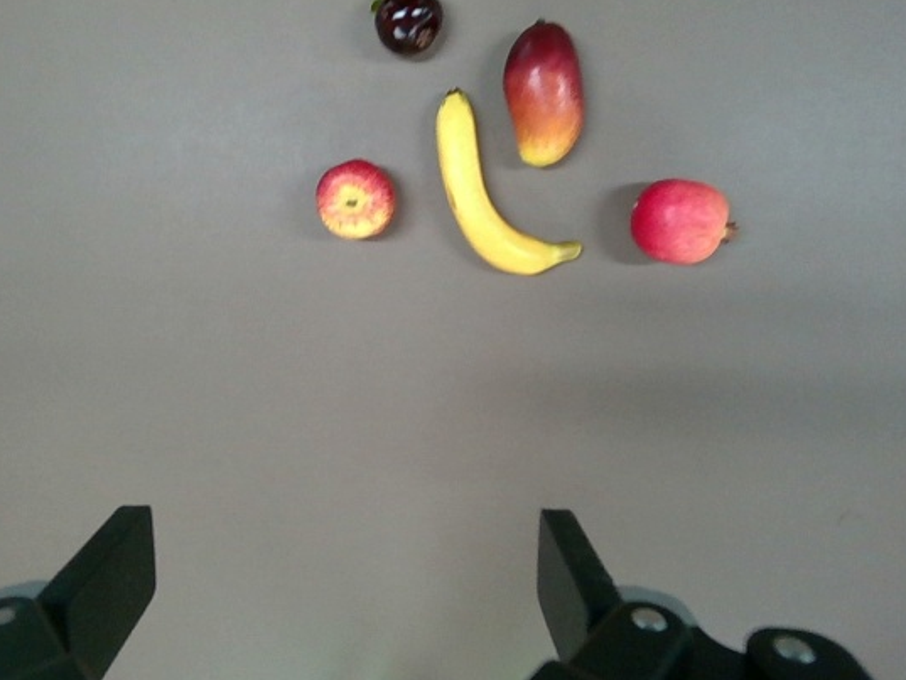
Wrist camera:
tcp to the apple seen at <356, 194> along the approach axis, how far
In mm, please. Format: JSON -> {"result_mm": 427}
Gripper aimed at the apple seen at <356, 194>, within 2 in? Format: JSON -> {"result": false}
